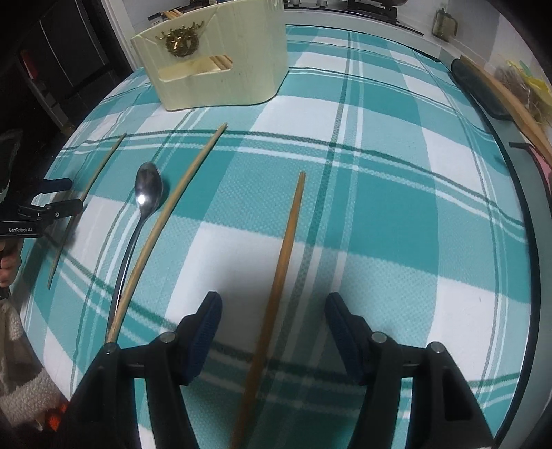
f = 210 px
**Question:** Give me the range from the camera to the thin chopstick seen at (100, 166).
**Answer:** 7.9 inches.

**Question:** How far is the teal-and-white checked tablecloth seen at (396, 214) from me, looking through this camera?
**Answer:** 5.4 inches.

**Question:** Give me the direct distance from the thin chopstick seen at (100, 166) to the darker chopstick seen at (286, 252).
**Answer:** 10.6 inches.

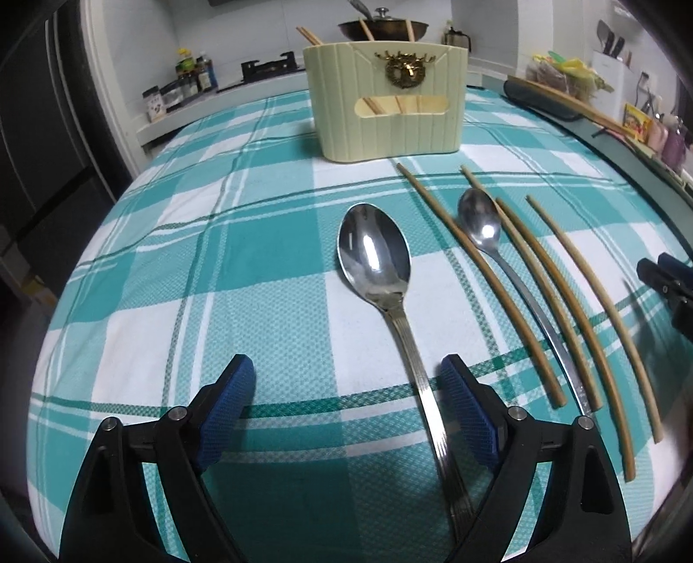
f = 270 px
**Question:** Give me the range from the camera to the smaller spoon seen at (480, 221).
**Answer:** 6.0 inches.

**Question:** How far is the large steel spoon seen at (381, 268) from me, looking through this camera?
**Answer:** 5.5 inches.

**Question:** Give me the direct distance from the smaller spoon seen at (480, 221) to the cream utensil holder seen at (390, 99).
**Answer:** 5.7 inches.

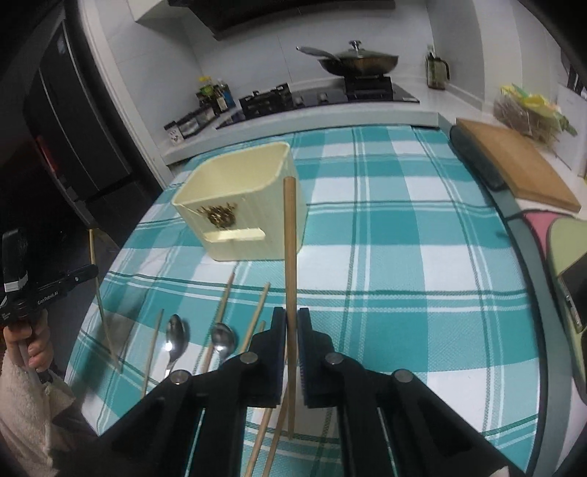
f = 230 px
**Question:** Give me the range from the camera to the cream ribbed utensil holder seen at (242, 206).
**Answer:** 10.0 inches.

**Question:** How far is point (121, 300) from me, looking through this camera?
**Answer:** 14.5 inches.

**Question:** Give me the direct distance from point (116, 172) to the cream ribbed utensil holder seen at (242, 206).
**Answer:** 40.9 inches.

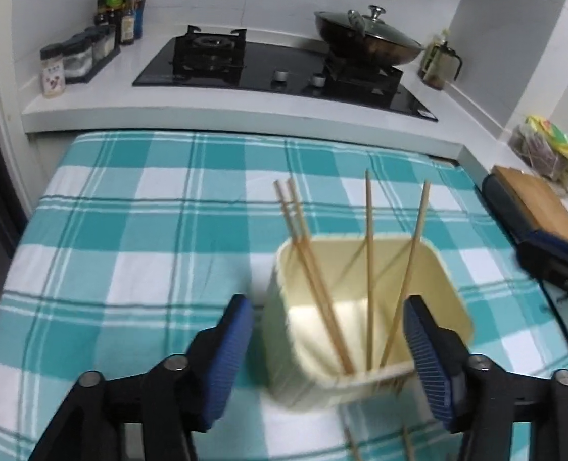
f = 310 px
**Question:** Give me the range from the camera to the gas hob seen at (278, 74).
**Answer:** 25.2 inches.

**Question:** How far is the cream utensil holder seen at (439, 292) from me, looking through this camera?
**Answer:** 10.6 inches.

**Question:** Give me the direct distance from the teal checked tablecloth seen at (136, 231) to the gas hob seen at (278, 74).
**Answer:** 18.4 inches.

